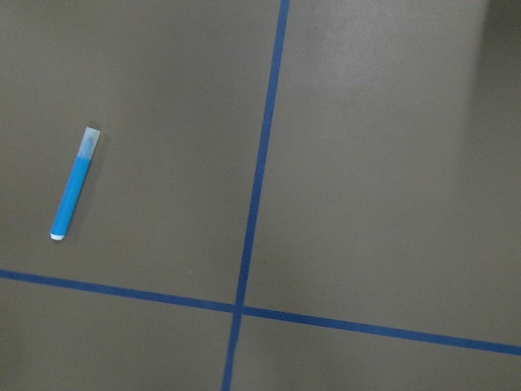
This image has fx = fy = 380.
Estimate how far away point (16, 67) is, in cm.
43.1
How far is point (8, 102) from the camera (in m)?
0.432
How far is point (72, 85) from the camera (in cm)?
42.7
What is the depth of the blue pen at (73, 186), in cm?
42.9
